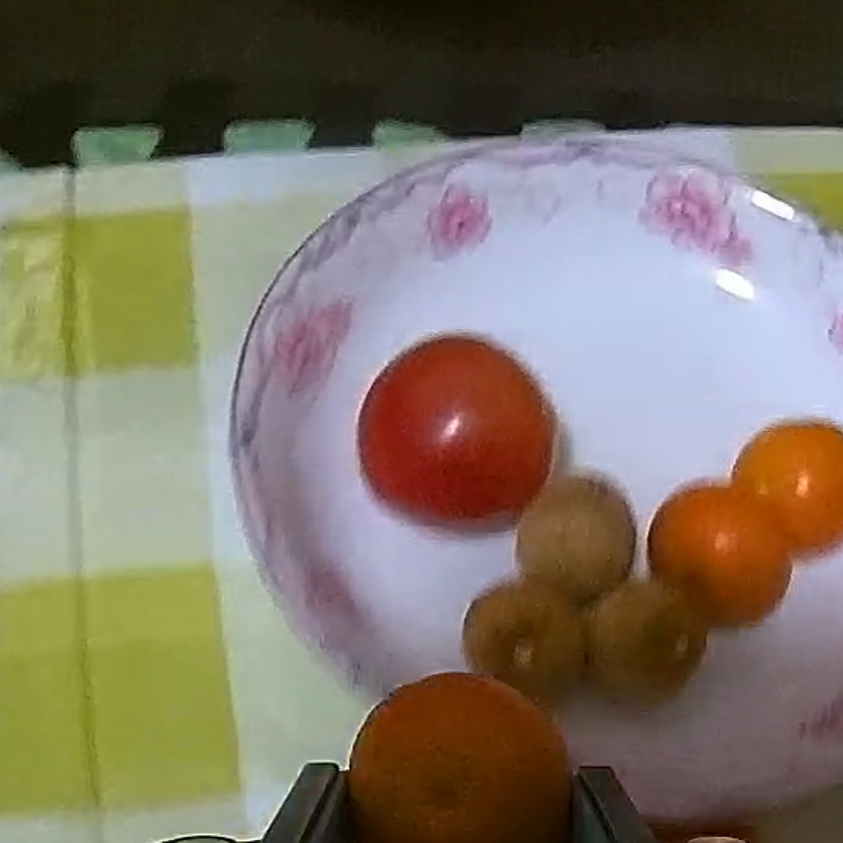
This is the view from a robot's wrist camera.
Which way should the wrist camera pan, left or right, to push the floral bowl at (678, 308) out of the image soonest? left
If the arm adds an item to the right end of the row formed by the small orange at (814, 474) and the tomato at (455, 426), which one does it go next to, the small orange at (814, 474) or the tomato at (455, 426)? the small orange
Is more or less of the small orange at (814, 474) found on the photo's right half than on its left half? more
